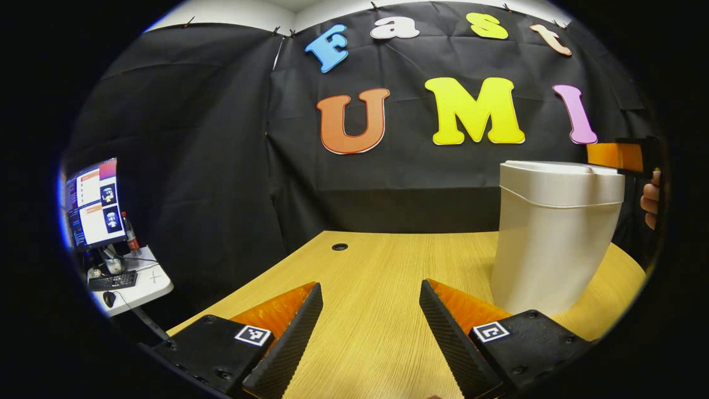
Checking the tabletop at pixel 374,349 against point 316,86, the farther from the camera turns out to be point 316,86.
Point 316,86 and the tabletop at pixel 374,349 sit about 35.9 in from each other.
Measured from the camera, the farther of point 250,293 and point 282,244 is point 282,244.
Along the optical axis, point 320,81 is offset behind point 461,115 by 5.2 in.
